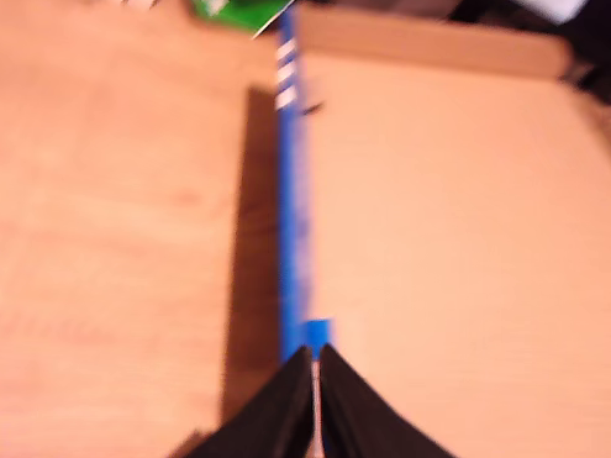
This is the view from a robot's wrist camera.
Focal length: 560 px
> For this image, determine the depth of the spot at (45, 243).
25.2 centimeters
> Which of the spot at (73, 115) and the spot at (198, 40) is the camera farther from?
the spot at (198, 40)
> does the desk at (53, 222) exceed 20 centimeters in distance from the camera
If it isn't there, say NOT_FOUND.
yes
